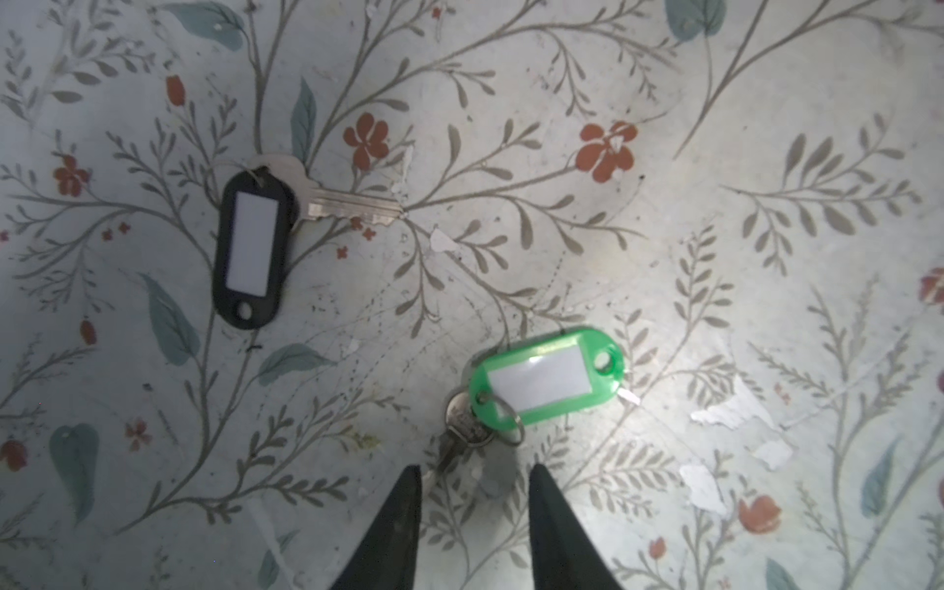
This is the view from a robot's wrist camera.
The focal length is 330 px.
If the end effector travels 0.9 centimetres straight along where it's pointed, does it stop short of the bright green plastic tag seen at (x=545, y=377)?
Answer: yes
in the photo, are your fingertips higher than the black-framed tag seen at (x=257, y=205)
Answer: no
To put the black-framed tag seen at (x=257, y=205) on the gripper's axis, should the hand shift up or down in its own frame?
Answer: up
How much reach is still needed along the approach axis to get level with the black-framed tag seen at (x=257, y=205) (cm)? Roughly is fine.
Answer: 5 centimetres
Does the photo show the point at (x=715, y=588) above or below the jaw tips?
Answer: below
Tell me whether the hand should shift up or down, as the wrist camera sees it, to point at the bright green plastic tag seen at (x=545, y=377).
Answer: up
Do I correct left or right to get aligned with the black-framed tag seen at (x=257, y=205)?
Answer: left
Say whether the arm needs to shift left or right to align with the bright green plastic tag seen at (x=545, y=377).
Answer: right
